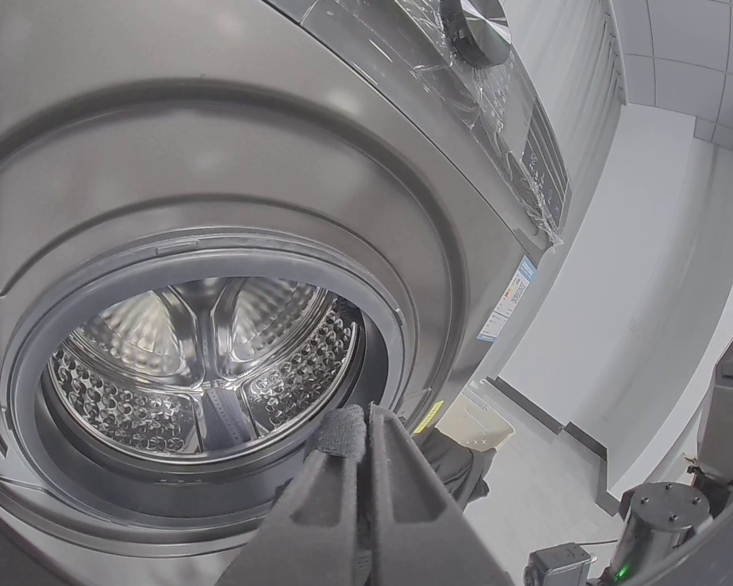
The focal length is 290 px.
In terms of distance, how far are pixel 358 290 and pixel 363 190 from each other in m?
0.068

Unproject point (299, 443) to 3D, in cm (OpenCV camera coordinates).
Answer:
(-8.7, 20.2, 36.4)

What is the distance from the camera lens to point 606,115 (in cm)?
167.7

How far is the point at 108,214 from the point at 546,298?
2684mm

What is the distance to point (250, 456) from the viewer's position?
342 millimetres

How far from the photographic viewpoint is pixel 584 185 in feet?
5.939

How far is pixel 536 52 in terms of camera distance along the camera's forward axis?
35.81 inches

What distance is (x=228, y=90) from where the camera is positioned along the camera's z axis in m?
0.100

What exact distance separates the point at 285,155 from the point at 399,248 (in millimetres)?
108

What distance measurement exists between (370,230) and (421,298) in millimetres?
94

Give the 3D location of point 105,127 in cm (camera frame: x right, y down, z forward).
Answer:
(-11.2, -6.7, 8.4)

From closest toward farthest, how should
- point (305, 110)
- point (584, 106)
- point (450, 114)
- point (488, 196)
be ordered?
point (305, 110) → point (450, 114) → point (488, 196) → point (584, 106)

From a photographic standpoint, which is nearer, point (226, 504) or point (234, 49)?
point (234, 49)

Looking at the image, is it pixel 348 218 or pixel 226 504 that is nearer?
pixel 348 218

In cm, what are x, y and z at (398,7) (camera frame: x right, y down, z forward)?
(1.8, -14.5, 10.7)

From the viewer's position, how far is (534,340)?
2.259 m

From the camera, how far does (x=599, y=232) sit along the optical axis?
197.9 cm

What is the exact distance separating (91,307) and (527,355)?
2.682 meters

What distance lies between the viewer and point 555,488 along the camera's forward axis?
1.241m

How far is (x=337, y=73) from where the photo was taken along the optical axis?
11.9 cm

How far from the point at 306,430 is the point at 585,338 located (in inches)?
96.13

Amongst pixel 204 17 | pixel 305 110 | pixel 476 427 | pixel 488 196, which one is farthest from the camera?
pixel 476 427

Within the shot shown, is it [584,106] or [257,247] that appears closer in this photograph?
[257,247]
